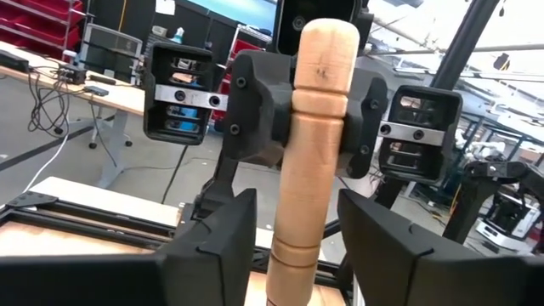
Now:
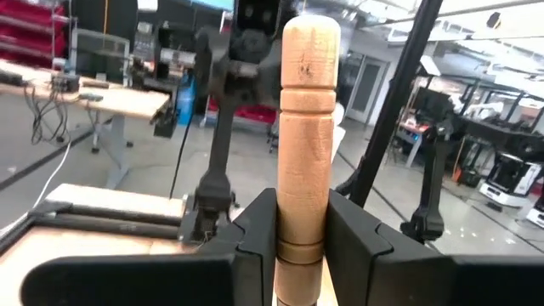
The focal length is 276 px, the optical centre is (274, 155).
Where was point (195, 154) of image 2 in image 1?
[194, 161]
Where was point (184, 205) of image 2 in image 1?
[179, 213]
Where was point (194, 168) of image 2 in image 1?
[192, 176]
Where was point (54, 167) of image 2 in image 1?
[47, 158]
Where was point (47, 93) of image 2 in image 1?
[51, 81]
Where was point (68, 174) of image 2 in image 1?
[60, 167]
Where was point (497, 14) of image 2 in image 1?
[506, 56]
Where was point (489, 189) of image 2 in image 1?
[486, 228]
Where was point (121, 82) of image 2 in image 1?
[128, 81]
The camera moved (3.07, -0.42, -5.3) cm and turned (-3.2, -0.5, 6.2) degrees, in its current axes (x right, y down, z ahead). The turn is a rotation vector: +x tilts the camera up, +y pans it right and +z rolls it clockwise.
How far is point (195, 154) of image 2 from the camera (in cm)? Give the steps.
Same point in image 1: (194, 161)
Lens distortion: small
Corrected for the turn = (194, 161) rotated by (3.2, 0.5, -6.2) degrees = (197, 154)
Parallax in x = 197 - 195 = 2 px, too small to triangulate
Depth by eye ≈ 352.0 cm
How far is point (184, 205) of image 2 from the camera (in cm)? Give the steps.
Same point in image 1: (179, 213)
Lens distortion: small
Corrected for the turn = (179, 213) rotated by (3.2, 0.5, -6.2) degrees = (189, 207)
Parallax in x = 189 - 184 = 5 px, too small to triangulate
Depth by eye ≈ 79.7 cm
